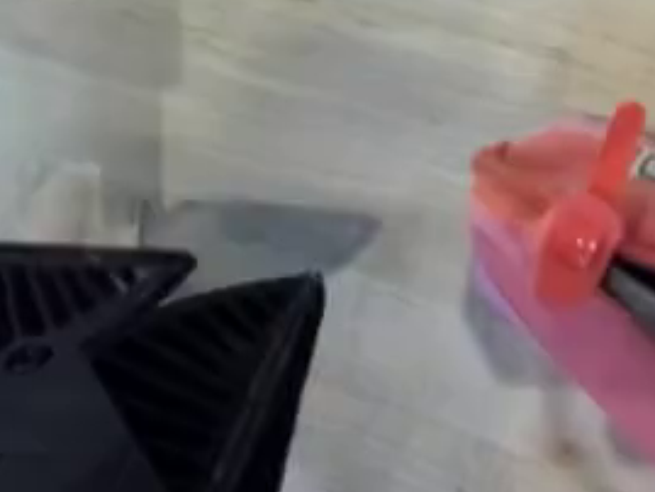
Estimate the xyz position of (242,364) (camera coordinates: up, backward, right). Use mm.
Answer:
(-20, -158, -14)

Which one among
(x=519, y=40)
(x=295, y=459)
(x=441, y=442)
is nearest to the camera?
(x=519, y=40)

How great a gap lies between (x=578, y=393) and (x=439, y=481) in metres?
0.067

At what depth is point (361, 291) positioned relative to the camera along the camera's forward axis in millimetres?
364

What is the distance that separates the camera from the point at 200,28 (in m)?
0.391

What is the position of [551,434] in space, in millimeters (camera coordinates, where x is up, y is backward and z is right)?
(-72, -332, 85)

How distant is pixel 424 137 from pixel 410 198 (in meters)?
0.025

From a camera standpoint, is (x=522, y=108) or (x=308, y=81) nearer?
(x=522, y=108)

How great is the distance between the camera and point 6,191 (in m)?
0.440

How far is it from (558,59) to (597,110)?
0.081 ft

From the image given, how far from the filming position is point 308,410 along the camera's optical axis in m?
0.378

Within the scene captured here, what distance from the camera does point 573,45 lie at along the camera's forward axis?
1.051 feet

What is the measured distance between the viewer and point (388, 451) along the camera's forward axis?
36.3cm

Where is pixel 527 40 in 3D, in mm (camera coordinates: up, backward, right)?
(78, -329, 75)

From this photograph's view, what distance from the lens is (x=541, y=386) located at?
13.10 inches

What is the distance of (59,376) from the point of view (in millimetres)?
151

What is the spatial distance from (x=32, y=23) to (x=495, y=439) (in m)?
0.274

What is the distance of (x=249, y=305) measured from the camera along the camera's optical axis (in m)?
0.172

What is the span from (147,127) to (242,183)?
0.170 ft

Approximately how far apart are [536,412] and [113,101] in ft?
0.742

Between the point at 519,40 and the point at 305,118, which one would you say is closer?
the point at 519,40

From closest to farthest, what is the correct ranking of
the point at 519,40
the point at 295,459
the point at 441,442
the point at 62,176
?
1. the point at 519,40
2. the point at 441,442
3. the point at 295,459
4. the point at 62,176

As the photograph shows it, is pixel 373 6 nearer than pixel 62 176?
Yes
